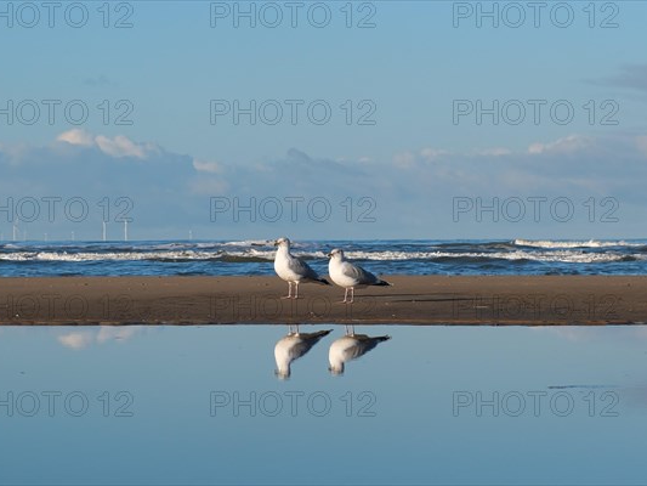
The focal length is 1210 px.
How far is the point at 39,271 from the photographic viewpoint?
36.6 meters

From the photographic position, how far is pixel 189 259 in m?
44.6

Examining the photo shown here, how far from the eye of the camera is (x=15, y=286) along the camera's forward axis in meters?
25.4

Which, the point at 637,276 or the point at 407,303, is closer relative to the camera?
the point at 407,303

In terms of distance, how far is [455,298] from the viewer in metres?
20.5

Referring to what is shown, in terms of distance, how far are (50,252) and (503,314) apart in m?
38.5

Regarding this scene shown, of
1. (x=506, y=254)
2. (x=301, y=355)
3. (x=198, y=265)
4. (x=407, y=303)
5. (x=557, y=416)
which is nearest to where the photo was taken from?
(x=557, y=416)

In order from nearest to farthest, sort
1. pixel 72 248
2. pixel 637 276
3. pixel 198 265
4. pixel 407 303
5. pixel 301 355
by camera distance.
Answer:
1. pixel 301 355
2. pixel 407 303
3. pixel 637 276
4. pixel 198 265
5. pixel 72 248

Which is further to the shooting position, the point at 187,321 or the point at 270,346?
the point at 187,321

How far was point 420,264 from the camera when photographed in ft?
132

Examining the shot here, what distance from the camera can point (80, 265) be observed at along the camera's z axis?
40.7 metres

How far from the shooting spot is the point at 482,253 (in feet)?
159

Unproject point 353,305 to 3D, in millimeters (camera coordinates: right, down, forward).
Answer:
(466, 960, 18654)

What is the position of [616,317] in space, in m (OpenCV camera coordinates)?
(3.99, 1.02, 16.56)

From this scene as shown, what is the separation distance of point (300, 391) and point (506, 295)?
12.7 metres

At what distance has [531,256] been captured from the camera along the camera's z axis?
146 feet

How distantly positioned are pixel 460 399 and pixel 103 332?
682 centimetres

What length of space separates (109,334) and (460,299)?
776 centimetres

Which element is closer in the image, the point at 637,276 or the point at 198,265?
the point at 637,276

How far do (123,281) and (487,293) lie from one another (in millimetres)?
9091

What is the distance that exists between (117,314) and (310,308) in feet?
9.70

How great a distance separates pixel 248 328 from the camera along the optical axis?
15.0m

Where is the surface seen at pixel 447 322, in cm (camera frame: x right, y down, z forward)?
(161, 104, 1582)
